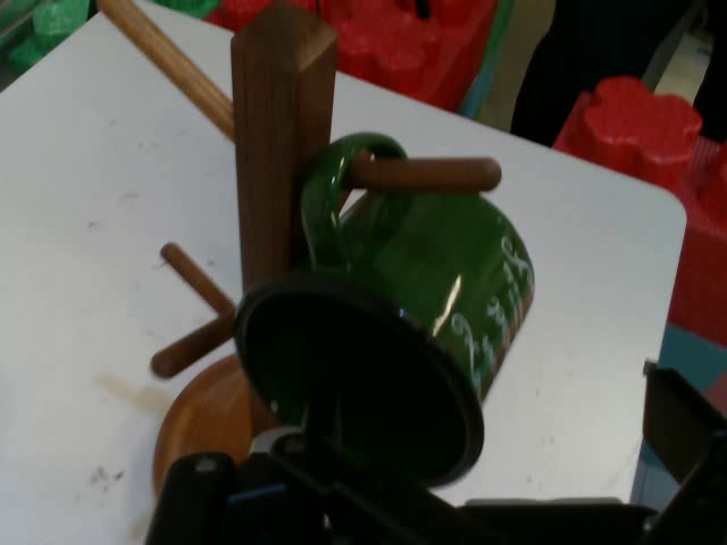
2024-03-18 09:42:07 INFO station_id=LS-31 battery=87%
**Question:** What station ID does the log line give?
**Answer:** LS-31

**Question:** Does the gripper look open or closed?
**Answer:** It looks open, with a wide gap between the dark parts at the bottom and right edges.

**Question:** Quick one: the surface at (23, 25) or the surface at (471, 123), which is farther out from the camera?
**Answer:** surface at (23, 25)

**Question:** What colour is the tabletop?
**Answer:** White

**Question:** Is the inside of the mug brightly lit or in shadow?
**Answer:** The inside of the mug is in deep shadow.

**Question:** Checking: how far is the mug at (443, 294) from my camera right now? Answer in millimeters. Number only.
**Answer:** 210

